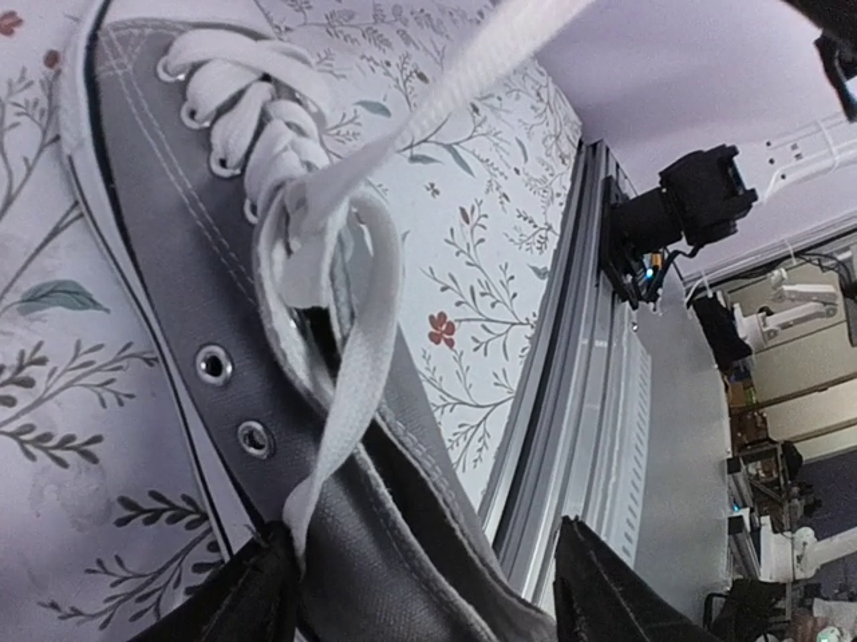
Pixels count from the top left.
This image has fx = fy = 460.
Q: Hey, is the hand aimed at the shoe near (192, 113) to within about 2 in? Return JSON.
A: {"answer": false}
